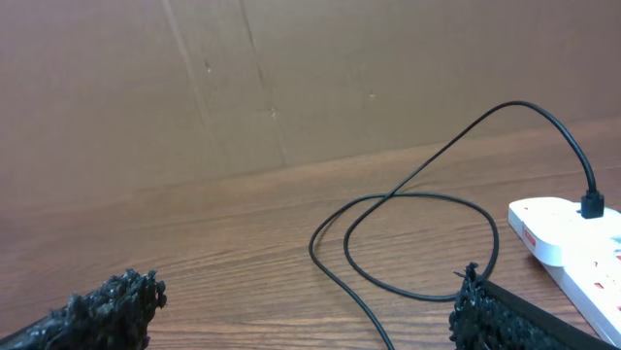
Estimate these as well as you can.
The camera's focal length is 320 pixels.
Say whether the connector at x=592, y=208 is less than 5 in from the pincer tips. No
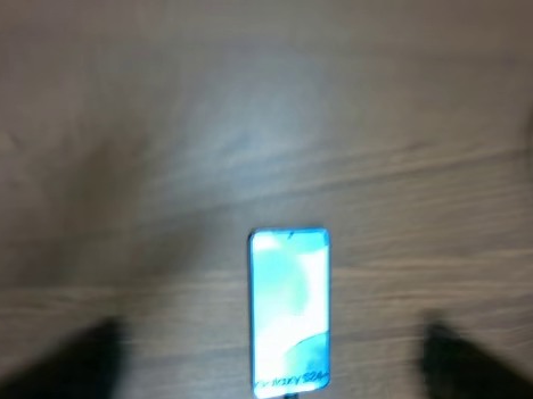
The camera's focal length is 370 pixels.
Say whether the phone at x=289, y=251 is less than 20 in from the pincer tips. Yes
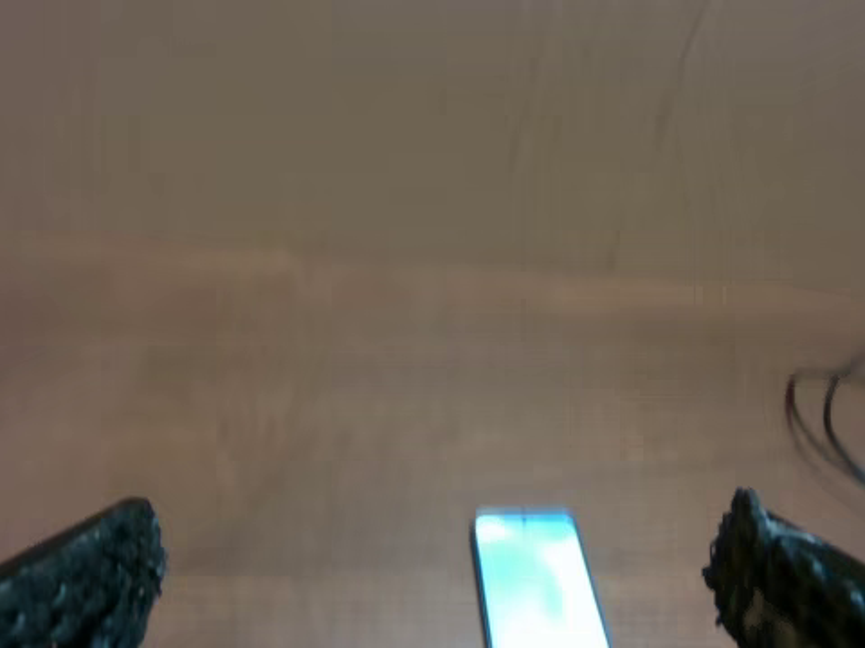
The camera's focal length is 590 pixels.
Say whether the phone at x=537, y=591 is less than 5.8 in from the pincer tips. No
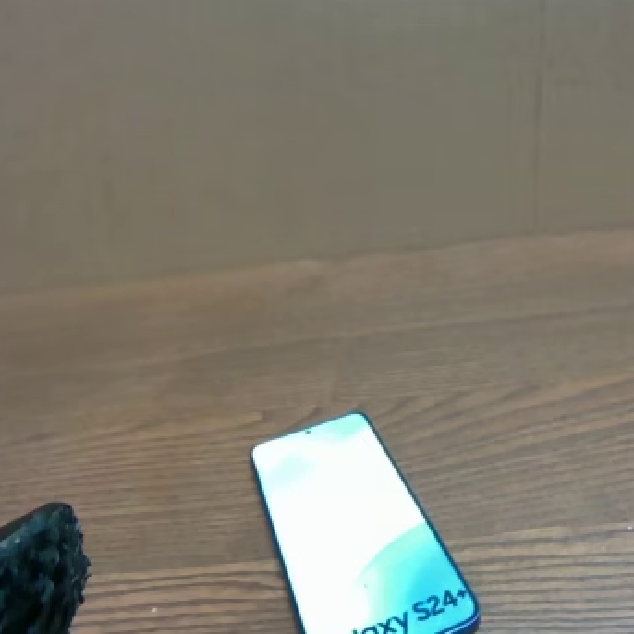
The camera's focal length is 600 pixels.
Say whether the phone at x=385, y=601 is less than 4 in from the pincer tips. No
